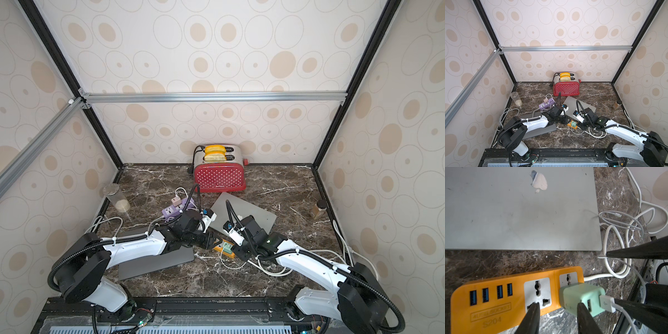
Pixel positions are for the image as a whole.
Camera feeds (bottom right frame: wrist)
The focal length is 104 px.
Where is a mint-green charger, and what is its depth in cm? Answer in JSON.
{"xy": [577, 293], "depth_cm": 11.5}
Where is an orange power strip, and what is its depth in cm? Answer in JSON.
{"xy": [491, 309], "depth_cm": 10.1}
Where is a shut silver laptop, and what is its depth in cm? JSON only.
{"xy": [506, 205], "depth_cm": 13.8}
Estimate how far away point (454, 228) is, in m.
0.107
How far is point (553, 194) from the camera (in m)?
0.184
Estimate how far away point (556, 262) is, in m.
0.184
